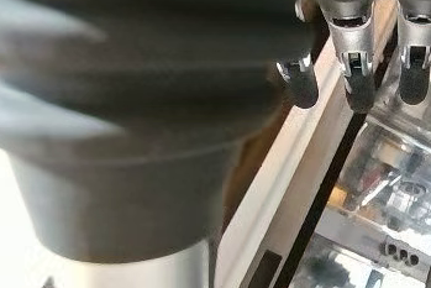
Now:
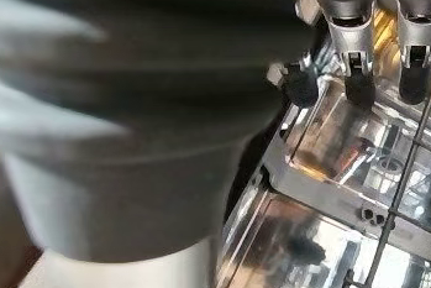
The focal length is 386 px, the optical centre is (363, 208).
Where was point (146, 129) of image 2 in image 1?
on the gripper
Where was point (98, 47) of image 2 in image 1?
on the gripper
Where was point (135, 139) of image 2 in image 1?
on the gripper
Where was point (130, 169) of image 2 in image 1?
on the gripper
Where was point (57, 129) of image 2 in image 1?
on the gripper
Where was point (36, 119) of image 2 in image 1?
on the gripper
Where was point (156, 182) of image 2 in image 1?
on the gripper
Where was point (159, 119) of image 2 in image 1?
on the gripper
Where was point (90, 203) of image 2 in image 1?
on the gripper
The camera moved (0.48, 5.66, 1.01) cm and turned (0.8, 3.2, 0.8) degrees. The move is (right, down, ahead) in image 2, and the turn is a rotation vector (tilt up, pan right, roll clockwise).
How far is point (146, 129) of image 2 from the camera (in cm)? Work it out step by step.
In image 1: it moves with the camera, so can't triangulate
Depth by eye ≈ 4.7 cm
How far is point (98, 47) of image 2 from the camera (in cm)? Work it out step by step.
In image 1: it moves with the camera, so can't triangulate
Depth by eye ≈ 4.2 cm
